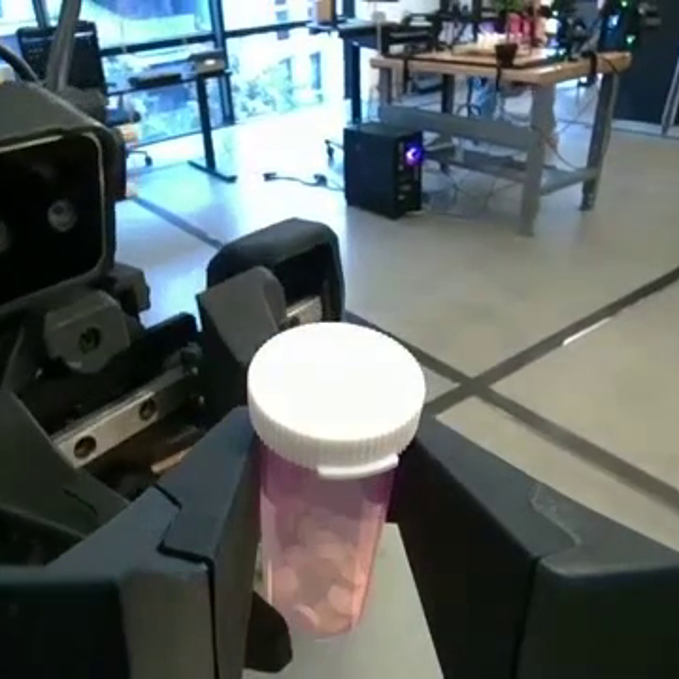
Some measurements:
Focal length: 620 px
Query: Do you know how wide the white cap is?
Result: 1.0 inches
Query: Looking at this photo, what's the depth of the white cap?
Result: 3.5 inches
